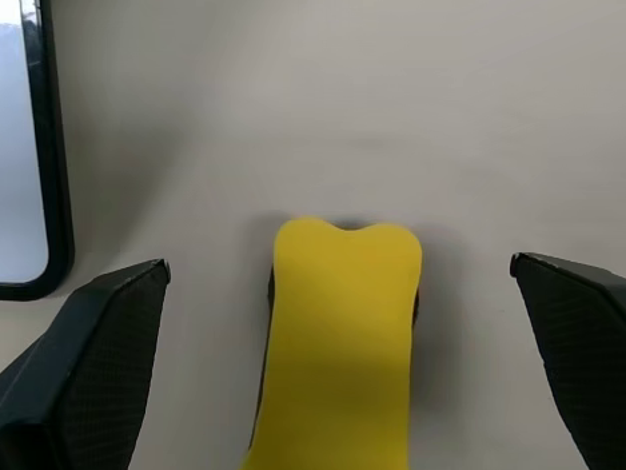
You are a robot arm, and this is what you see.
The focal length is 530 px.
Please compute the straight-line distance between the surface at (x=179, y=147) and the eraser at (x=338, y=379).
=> 7.2 cm.
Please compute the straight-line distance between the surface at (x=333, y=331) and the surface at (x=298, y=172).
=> 4.7 cm.
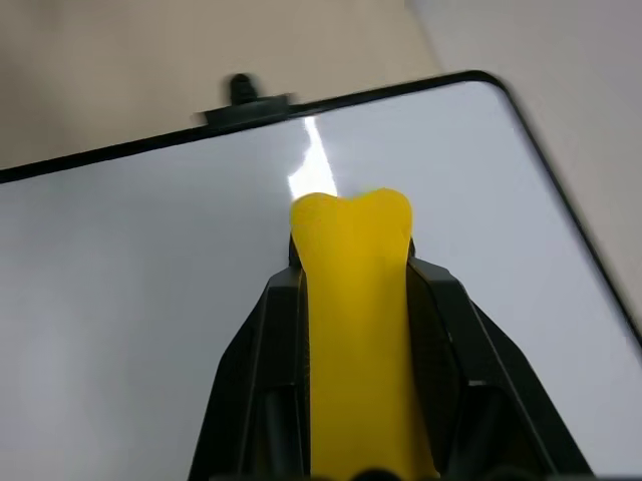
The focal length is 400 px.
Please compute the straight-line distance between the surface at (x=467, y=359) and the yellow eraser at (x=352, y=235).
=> 4.3 cm.
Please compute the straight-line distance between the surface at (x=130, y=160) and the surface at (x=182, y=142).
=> 1.7 cm.
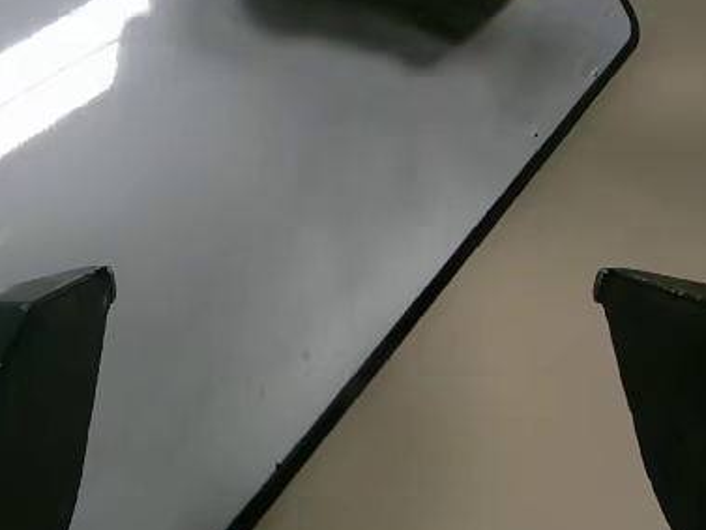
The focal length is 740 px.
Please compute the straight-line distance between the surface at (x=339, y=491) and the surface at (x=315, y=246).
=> 5.6 cm.
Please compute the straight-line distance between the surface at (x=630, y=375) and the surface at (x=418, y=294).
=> 9.5 cm.
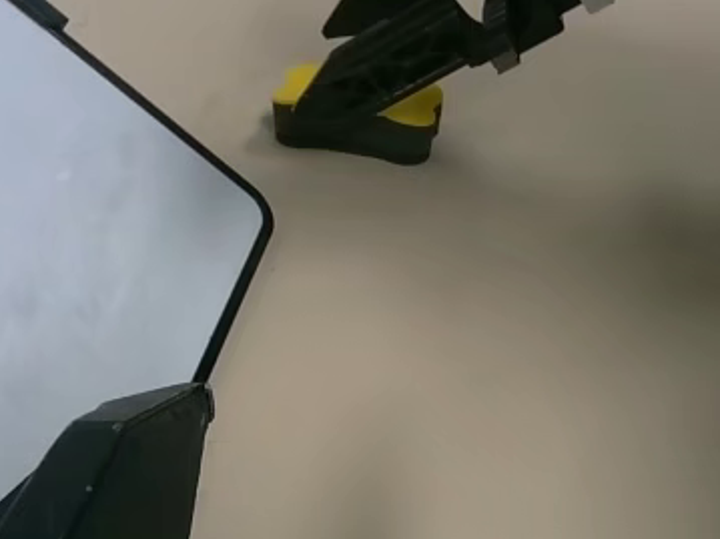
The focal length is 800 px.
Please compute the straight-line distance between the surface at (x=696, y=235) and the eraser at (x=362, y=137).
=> 13.9 cm.
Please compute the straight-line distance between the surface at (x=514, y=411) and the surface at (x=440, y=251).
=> 7.3 cm.
